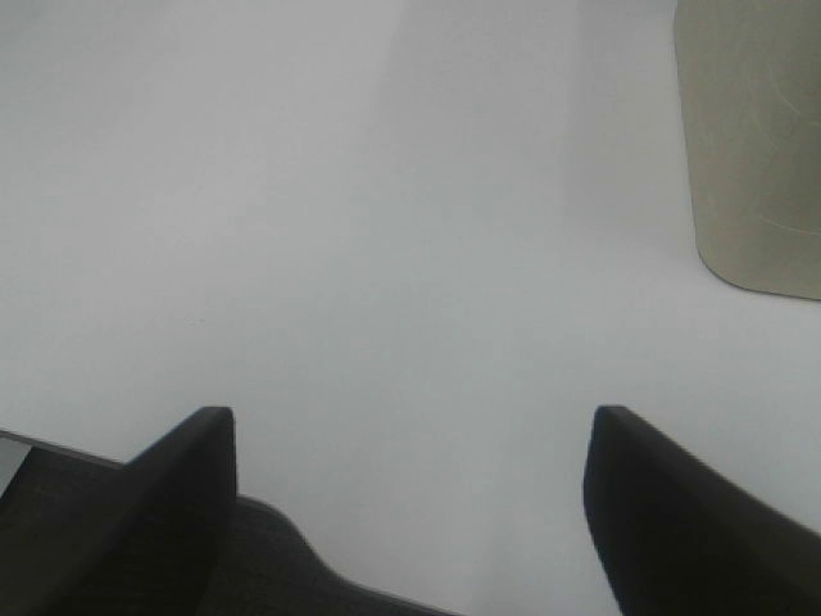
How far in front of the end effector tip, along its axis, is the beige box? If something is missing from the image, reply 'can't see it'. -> ~24 cm
